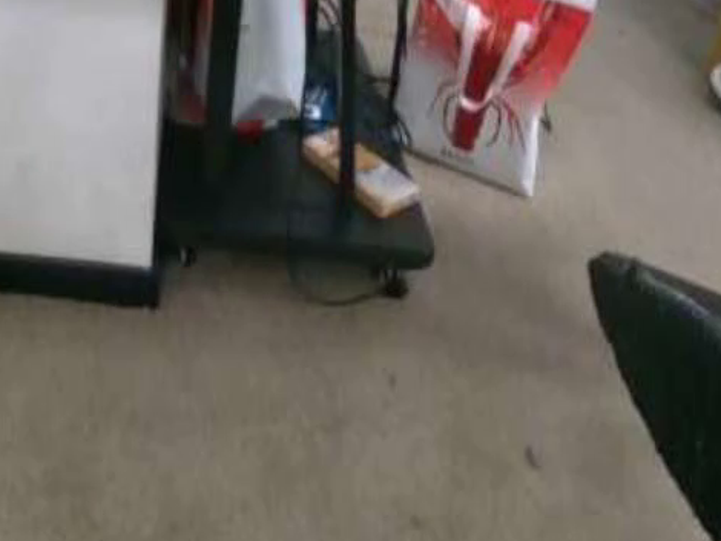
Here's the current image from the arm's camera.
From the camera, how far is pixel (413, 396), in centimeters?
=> about 101.6 centimeters
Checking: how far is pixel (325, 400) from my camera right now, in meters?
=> about 0.968 meters
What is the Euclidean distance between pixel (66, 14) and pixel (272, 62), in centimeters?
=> about 36.4 centimeters
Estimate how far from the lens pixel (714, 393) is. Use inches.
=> about 4.0 inches
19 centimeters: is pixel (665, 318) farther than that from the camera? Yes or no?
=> no
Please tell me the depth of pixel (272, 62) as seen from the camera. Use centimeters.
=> about 111.4 centimeters
